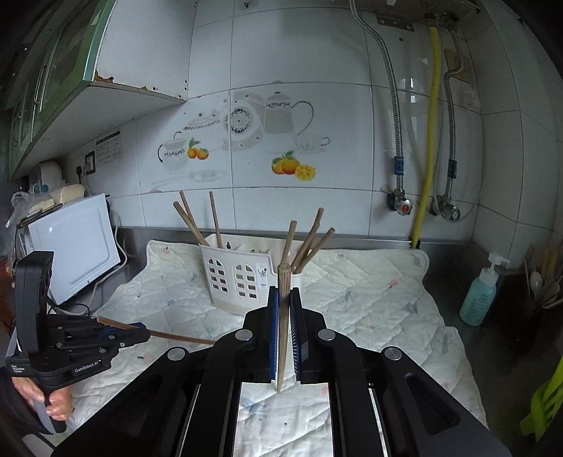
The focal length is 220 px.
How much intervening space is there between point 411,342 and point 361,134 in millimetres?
434

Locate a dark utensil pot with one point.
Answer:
[525, 319]

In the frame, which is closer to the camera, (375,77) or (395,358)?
(395,358)

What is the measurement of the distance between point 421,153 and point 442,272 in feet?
1.027

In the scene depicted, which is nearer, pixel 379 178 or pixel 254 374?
pixel 254 374

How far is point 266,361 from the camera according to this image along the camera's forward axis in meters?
0.070

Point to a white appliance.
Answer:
(75, 246)

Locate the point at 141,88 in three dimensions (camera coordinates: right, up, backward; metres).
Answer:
(-0.278, 0.301, -0.285)

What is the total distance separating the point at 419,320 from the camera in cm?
35.1

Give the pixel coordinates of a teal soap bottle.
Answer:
(480, 295)

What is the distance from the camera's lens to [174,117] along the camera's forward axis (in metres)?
0.469

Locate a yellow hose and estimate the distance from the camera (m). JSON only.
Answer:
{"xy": [430, 140], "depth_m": 0.339}

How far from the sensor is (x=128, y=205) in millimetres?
601

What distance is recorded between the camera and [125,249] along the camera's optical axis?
0.652 m

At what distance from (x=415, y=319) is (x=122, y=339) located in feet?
1.585

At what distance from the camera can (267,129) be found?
1.478ft

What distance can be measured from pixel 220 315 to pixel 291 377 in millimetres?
198

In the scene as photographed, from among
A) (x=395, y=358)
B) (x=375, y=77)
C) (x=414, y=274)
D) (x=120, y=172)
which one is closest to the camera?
(x=395, y=358)

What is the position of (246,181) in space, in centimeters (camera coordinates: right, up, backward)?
(-8.1, 13.9, -50.5)

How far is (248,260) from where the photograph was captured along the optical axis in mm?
358

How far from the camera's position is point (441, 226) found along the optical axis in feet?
1.458
